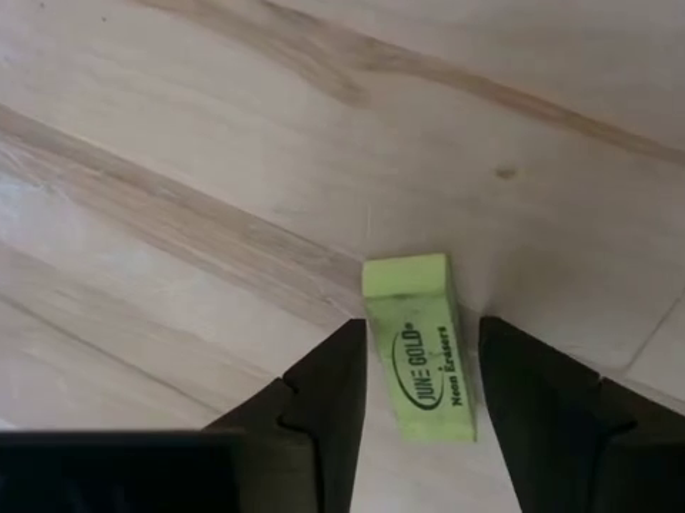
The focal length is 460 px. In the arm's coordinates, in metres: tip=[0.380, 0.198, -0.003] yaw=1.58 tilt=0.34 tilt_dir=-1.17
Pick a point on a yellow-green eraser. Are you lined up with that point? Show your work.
Yellow-green eraser: at (408, 292)
Going straight down, the gripper lands at: (422, 336)
Gap right in the picture ≈ -0.001 m
Gap up in the picture ≈ 0.017 m
Picture right, in the arm's axes = (cos(yaw), sin(yaw)) = (cos(1.58), sin(1.58)) = (-0.009, 1.000)
Picture up, in the arm's axes = (-sin(yaw), cos(yaw)) = (-1.000, -0.009)
Move = gap right × picture right + gap up × picture up = -0.001 × (-0.009, 1.000) + 0.017 × (-1.000, -0.009) = (-0.017, -0.001) m
New position = tip + move = (0.380, 0.198) + (-0.017, -0.001) = (0.363, 0.197) m
Length of the move = √((-0.017)² + (-0.001)²) = 0.017 m
Lined up (within 0.02 m)? 0.017 < 0.02, so yes
